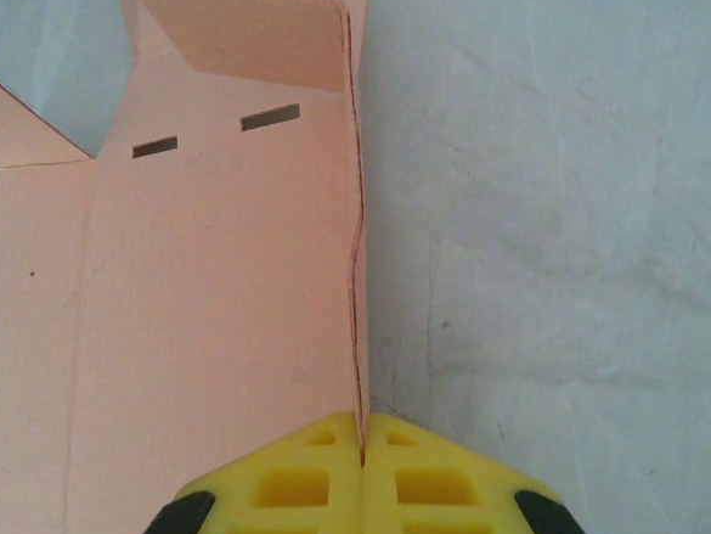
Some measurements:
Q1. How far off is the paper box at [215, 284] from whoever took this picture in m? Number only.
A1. 0.149

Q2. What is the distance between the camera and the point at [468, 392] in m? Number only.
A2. 0.142

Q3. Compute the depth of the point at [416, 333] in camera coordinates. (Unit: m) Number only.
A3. 0.147

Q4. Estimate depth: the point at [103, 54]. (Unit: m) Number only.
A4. 0.186

